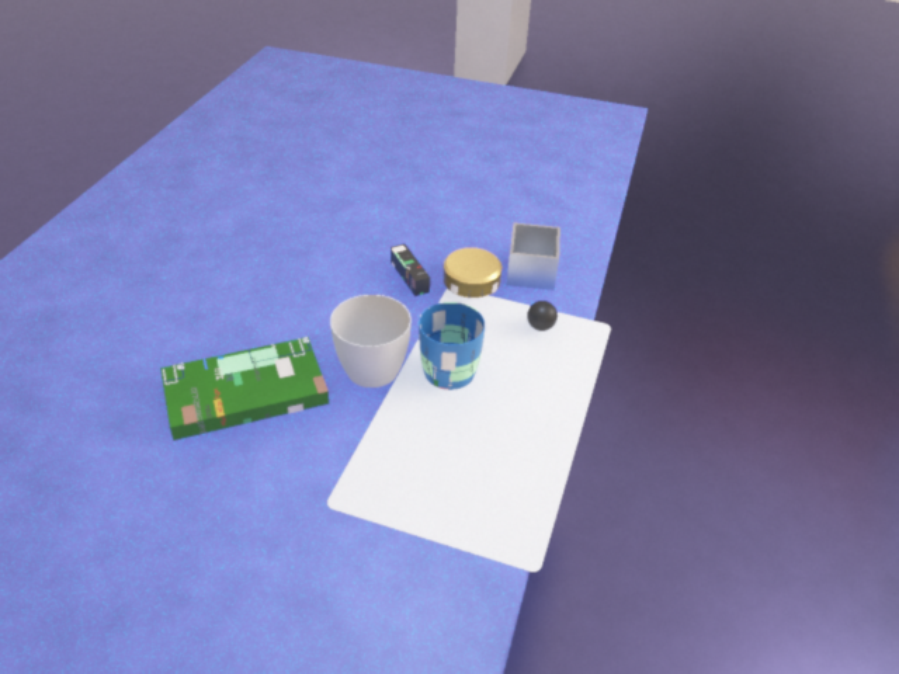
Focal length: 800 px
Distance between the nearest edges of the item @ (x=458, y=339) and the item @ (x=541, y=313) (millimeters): 98
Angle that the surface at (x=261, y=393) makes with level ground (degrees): 0
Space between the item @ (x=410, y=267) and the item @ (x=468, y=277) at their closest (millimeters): 25
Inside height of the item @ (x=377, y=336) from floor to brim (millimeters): 83
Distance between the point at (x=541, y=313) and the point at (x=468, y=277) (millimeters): 125
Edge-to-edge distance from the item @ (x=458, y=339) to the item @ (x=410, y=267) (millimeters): 122
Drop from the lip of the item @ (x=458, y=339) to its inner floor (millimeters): 76
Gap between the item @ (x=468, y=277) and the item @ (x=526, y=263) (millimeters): 9
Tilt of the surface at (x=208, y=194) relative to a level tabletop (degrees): 0
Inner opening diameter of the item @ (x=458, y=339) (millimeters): 80
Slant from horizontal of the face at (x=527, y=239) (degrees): 90
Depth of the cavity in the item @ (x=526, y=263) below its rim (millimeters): 53
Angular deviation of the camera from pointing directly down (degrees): 48
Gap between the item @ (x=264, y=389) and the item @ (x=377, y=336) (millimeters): 26
